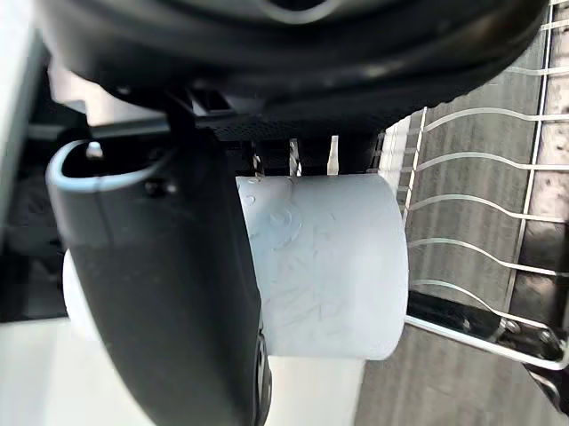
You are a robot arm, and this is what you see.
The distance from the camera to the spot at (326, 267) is 3.4 in.
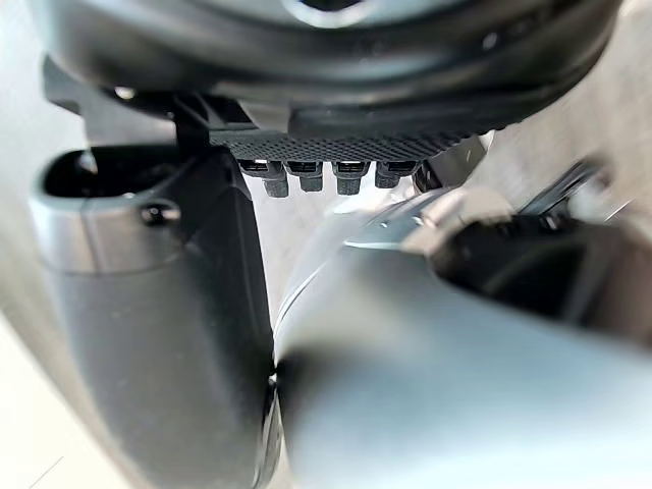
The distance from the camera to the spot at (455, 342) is 2.7 in.
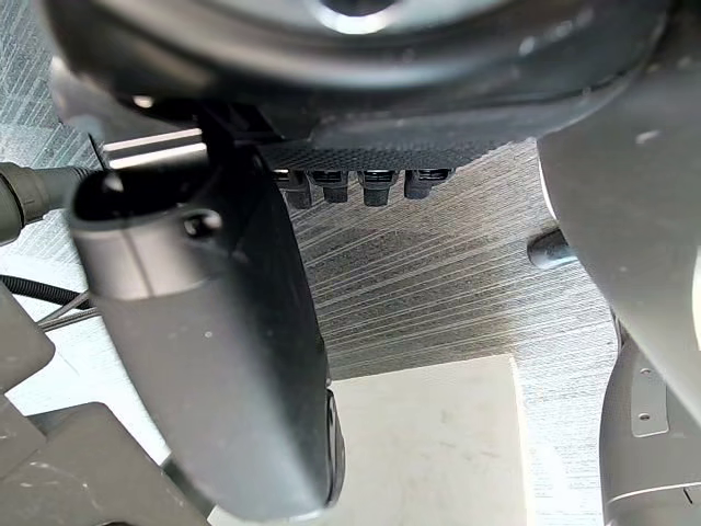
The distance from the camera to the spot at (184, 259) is 2.0 in.
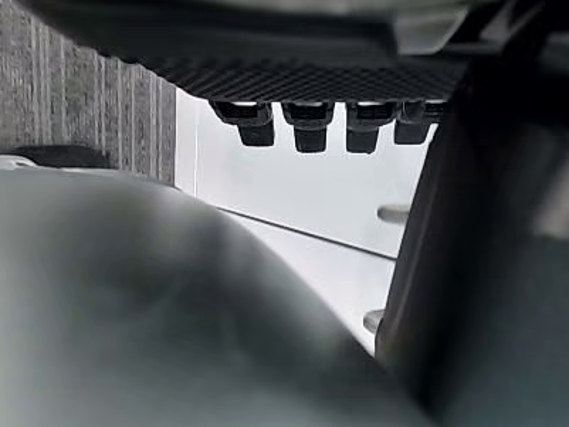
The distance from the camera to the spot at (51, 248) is 4.9 in.
